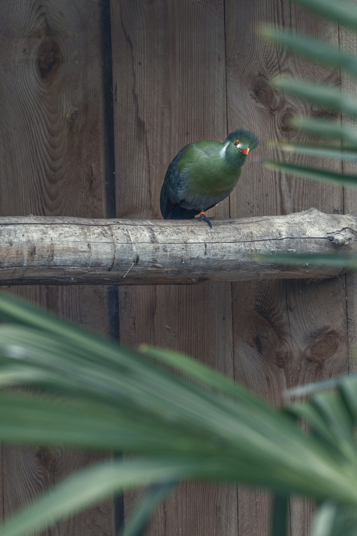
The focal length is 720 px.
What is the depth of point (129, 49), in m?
1.114
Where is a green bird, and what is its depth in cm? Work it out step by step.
Location: (204, 175)
Opposite edges: (162, 216), (251, 132)
Apparent size = √((251 − 162)² + (216 − 132)²) = 122 px
Actual size ≈ 19.0 cm
Depth = focal length × actual size / apparent size = 720 × 19.0 / 122 = 112.1 cm
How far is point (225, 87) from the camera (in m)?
1.115
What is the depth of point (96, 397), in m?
0.542
